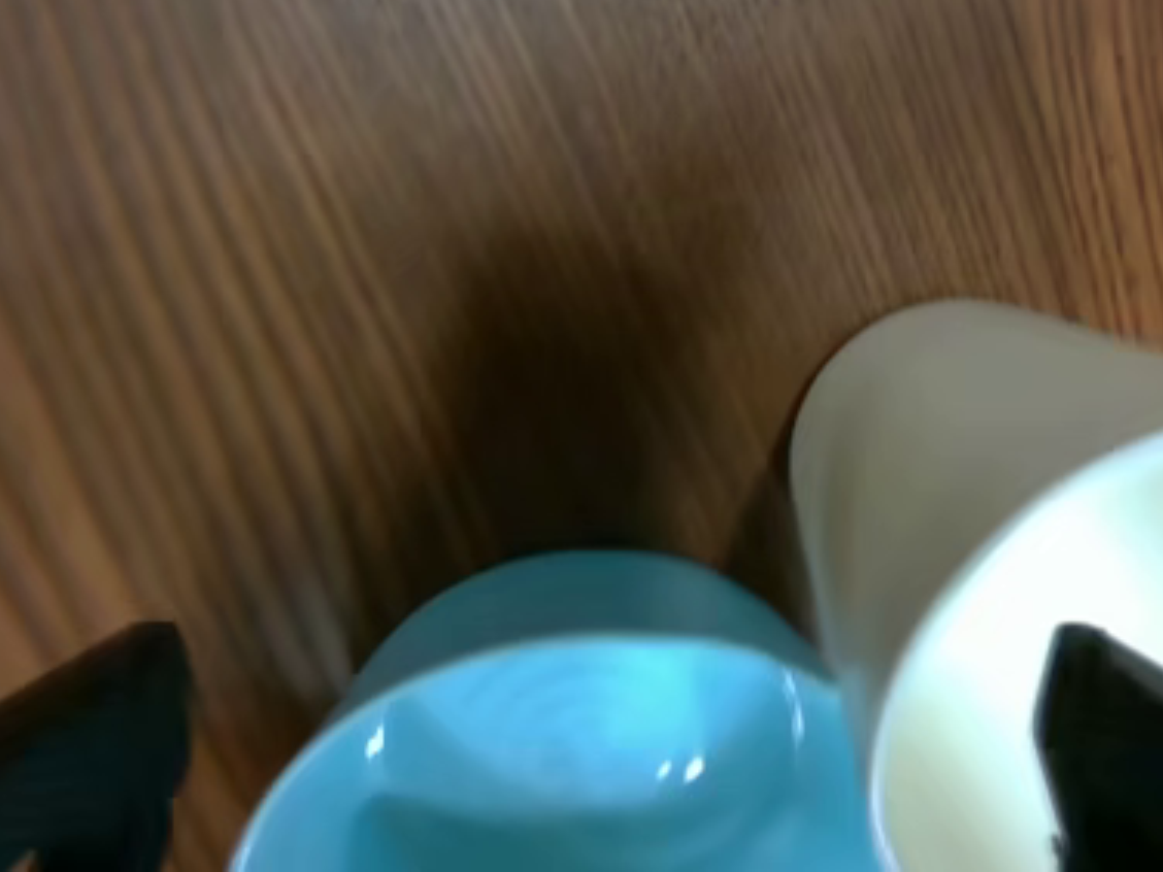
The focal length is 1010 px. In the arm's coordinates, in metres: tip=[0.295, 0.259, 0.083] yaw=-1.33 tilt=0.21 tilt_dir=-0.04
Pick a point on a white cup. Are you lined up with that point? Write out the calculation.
White cup: at (1047, 480)
Where the gripper would land: (588, 375)
Error right in the image ≈ 0.046 m
Error up in the image ≈ 0.015 m (as if seen from straight overhead; perspective puts the point's pixel below the landing spot)
Image right, in the arm's axes = (cos(yaw), sin(yaw)) = (cos(-1.33), sin(-1.33)) = (0.238, -0.971)
Image up, in the arm's axes = (-sin(yaw), cos(yaw)) = (0.971, 0.238)
Move = error right * image right + error up * image up = 0.046 * (0.238, -0.971) + 0.015 * (0.971, 0.238) = (0.026, -0.041) m
Goal = tip + move = (0.295, 0.259) + (0.026, -0.041) = (0.321, 0.218) m
Length of the move = sqrt(0.026^2 + (-0.041)^2) = 0.049 m
Lined up (within 0.02 m)? 0.049 >= 0.02, so no
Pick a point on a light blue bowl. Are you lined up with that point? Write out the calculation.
Light blue bowl: at (589, 722)
Where the gripper would land: (588, 375)
Error right in the image ≈ 0.001 m
Error up in the image ≈ -0.073 m
Image right, in the arm's axes = (cos(yaw), sin(yaw)) = (cos(-1.33), sin(-1.33)) = (0.238, -0.971)
Image up, in the arm's axes = (-sin(yaw), cos(yaw)) = (0.971, 0.238)
Move = error right * image right + error up * image up = 0.001 * (0.238, -0.971) + (-0.073) * (0.971, 0.238) = (-0.071, -0.018) m
Goal = tip + move = (0.295, 0.259) + (-0.071, -0.018) = (0.224, 0.241) m
Length of the move = sqrt((-0.071)^2 + (-0.018)^2) = 0.073 m
Lined up (within 0.02 m)? 0.073 >= 0.02, so no
